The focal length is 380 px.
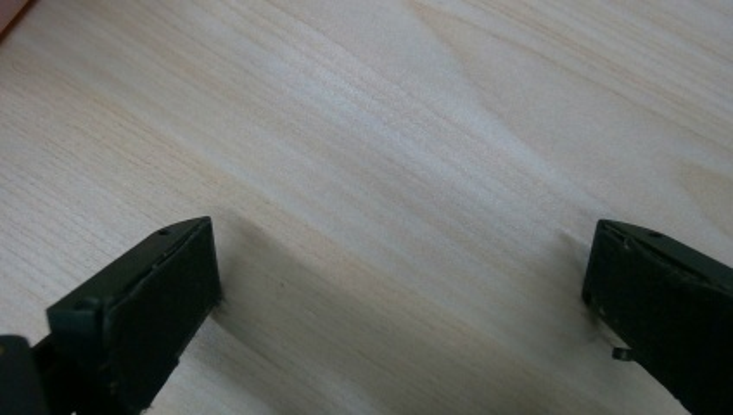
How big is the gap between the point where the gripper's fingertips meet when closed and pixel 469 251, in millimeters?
23

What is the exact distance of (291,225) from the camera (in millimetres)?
101

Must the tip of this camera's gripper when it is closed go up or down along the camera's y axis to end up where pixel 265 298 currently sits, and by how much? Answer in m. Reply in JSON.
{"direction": "down", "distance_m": 0.017}

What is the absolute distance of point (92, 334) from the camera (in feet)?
0.17

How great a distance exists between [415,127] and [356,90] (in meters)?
0.02

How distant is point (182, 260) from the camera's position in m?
0.07

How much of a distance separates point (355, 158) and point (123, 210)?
6.5 centimetres

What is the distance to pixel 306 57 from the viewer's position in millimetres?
107

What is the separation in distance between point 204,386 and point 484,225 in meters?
0.08

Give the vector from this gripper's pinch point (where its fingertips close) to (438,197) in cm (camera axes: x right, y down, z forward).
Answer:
(1.1, -0.9, -1.1)

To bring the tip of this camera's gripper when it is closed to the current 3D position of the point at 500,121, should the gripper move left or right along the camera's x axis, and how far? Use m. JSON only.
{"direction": "right", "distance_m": 0.029}

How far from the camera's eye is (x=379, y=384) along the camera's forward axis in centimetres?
9.5

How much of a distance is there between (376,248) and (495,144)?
44 mm

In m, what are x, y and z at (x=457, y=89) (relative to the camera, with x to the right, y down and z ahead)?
(0.026, -0.033, 0.106)

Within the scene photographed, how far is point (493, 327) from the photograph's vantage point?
0.316 ft

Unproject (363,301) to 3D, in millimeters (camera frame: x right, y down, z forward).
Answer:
(-1, 25, 98)

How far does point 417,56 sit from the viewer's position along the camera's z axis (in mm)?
107

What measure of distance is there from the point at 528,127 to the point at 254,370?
3.86 inches

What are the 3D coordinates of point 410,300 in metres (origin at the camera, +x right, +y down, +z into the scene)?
(0.012, 0.024, 0.098)

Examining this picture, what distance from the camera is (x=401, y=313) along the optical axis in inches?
3.82

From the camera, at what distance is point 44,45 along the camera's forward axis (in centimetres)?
10.9

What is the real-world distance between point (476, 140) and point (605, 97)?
3.9cm
